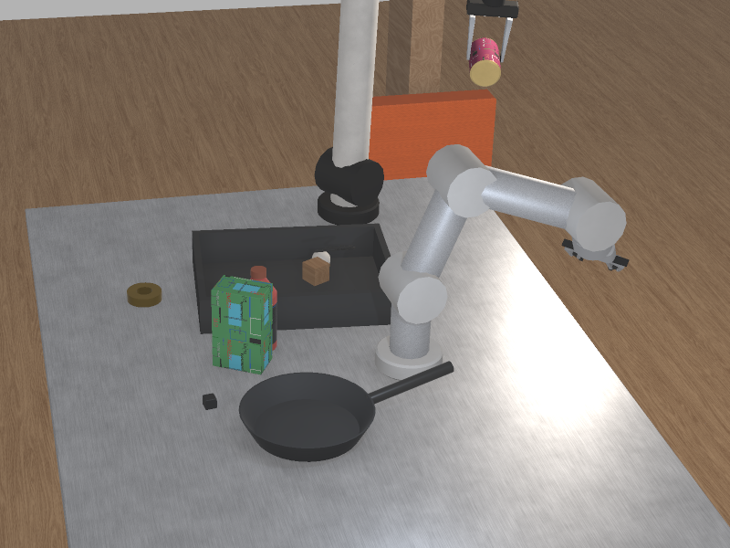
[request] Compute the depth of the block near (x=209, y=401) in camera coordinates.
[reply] 2.67 m
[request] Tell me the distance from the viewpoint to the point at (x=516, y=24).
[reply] 7.25 m
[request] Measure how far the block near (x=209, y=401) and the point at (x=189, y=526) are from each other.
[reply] 0.34 m
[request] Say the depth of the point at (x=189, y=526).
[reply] 2.39 m
